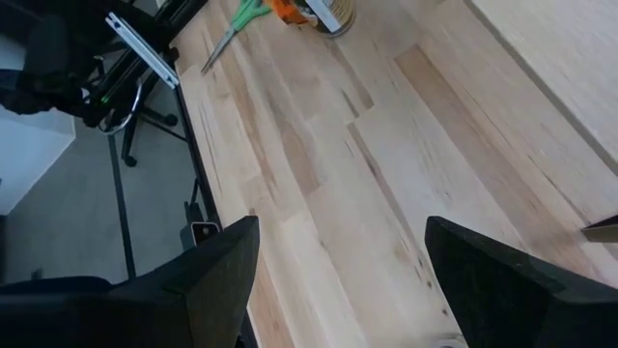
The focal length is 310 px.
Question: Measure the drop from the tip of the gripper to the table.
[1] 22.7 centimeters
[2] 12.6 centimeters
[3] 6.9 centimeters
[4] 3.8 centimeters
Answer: 1

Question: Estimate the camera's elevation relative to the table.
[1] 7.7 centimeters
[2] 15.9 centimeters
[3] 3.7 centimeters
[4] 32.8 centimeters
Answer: 4

